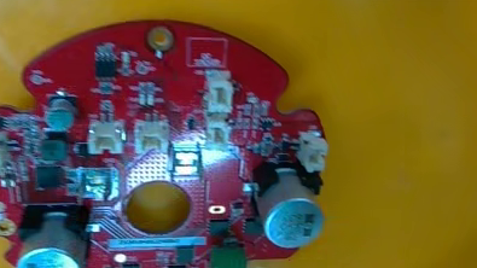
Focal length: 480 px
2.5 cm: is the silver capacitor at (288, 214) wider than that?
No.

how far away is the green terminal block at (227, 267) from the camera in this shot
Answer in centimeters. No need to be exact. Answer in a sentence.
Seen from the camera, the green terminal block at (227, 267) lies at a depth of 14 cm.

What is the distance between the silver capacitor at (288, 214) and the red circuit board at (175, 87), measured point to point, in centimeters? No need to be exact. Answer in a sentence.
The actual distance between the silver capacitor at (288, 214) and the red circuit board at (175, 87) is close to 4 cm.

